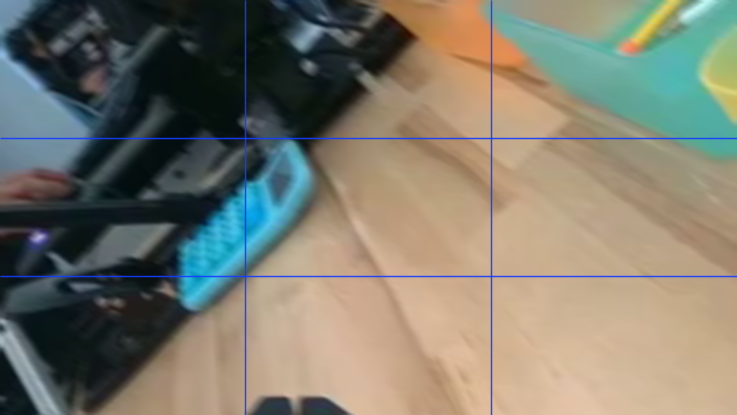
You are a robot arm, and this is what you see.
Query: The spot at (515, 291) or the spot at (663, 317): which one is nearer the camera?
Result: The spot at (663, 317).
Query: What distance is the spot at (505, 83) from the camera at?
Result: Approx. 54.1 centimeters.
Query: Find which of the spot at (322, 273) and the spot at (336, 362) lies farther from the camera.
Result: The spot at (322, 273).
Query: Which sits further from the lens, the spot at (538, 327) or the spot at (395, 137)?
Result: The spot at (395, 137).
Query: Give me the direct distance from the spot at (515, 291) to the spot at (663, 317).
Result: Approx. 8.1 centimeters.
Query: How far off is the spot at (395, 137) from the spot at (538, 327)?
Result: Approx. 29.0 centimeters.
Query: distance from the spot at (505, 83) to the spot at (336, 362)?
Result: Approx. 22.7 centimeters.
